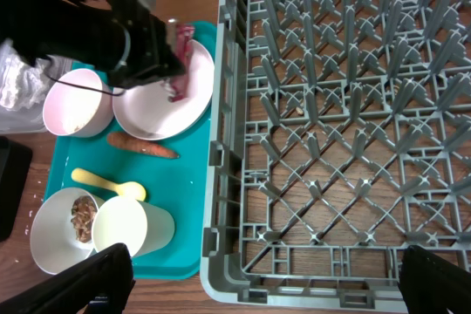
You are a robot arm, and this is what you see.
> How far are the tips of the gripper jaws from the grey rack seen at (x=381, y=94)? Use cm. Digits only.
33.9
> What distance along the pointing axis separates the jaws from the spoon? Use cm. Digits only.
29.5
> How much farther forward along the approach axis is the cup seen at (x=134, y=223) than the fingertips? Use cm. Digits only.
19.8
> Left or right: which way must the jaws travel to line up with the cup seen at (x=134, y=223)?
left
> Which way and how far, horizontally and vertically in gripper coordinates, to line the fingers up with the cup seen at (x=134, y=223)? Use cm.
15.6 to the left and 14.2 down
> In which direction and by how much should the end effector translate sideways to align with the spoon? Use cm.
20.5 to the left
